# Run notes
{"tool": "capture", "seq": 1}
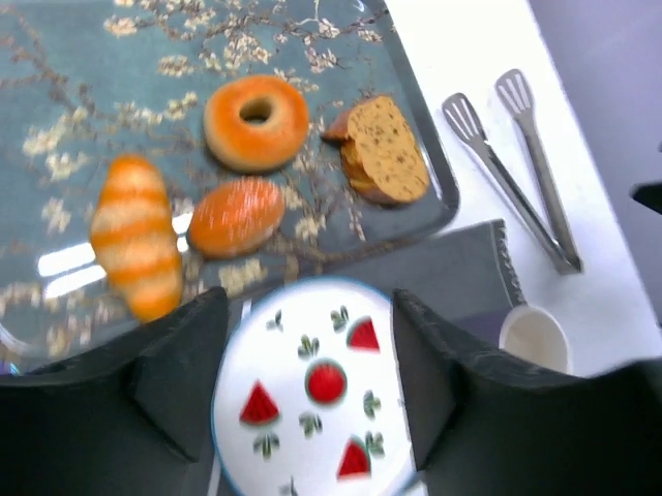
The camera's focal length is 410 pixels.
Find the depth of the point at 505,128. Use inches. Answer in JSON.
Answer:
{"value_in": 21.0}
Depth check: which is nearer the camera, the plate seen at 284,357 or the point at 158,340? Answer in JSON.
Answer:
{"value": "point at 158,340"}
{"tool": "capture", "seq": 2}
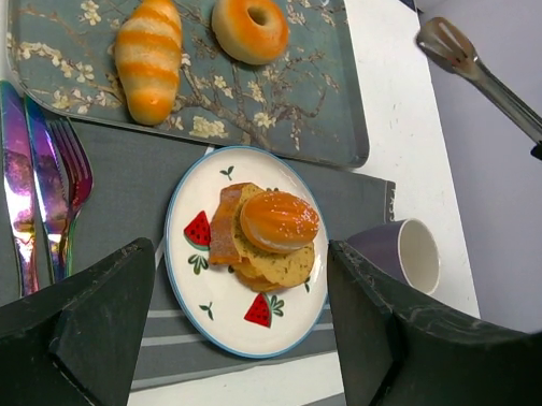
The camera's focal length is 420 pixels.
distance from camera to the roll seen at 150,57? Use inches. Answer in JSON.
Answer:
{"value_in": 13.9}
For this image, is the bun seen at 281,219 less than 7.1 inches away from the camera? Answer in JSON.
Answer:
{"value": false}
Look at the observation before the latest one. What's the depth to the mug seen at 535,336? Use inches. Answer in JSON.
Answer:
{"value_in": 14.2}
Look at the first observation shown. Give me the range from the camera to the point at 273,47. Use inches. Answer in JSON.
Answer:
{"value_in": 16.1}
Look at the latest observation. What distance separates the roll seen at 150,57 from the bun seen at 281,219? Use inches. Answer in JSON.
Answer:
{"value_in": 7.0}
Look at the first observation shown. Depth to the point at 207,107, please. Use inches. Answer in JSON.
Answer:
{"value_in": 13.5}
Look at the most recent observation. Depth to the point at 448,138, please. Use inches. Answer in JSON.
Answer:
{"value_in": 34.3}
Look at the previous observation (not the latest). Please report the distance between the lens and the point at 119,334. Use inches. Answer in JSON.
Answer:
{"value_in": 12.1}
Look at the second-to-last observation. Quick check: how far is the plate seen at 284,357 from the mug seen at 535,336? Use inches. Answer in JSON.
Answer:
{"value_in": 8.8}
